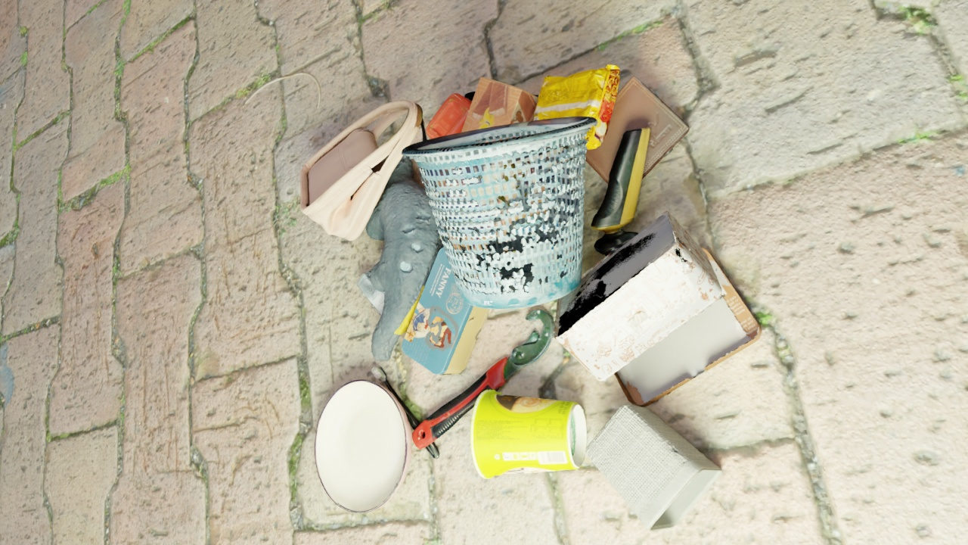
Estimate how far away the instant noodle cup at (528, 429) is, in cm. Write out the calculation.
Opposite edges: (470, 434), (586, 434)
Real size ≈ 14.5 cm
Apparent size = 586 − 470 = 116 px
Focal length ≈ 690 px
Distance from the camera = focal length × real size ÷ apparent size = 690 × 14.5 ÷ 116 = 86.2 cm
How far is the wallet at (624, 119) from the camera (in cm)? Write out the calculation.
Opposite edges: (663, 102), (597, 173)
Real size ≈ 12.6 cm
Apparent size = √((663 − 597)² + (173 − 102)²) = 97 px
Distance from the camera = focal length × real size ÷ apparent size = 690 × 12.6 ÷ 97 = 89.6 cm
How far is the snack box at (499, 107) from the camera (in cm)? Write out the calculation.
Opposite edges: (470, 105), (536, 105)
Real size ≈ 9.4 cm
Apparent size = 536 − 470 = 66 px
Distance from the camera = focal length × real size ÷ apparent size = 690 × 9.4 ÷ 66 = 98.3 cm
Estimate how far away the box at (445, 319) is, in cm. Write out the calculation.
Opposite edges: (444, 249), (402, 351)
Real size ≈ 15.5 cm
Apparent size = √((444 − 402)² + (351 − 249)²) = 110 px
Distance from the camera = focal length × real size ÷ apparent size = 690 × 15.5 ÷ 110 = 97.2 cm
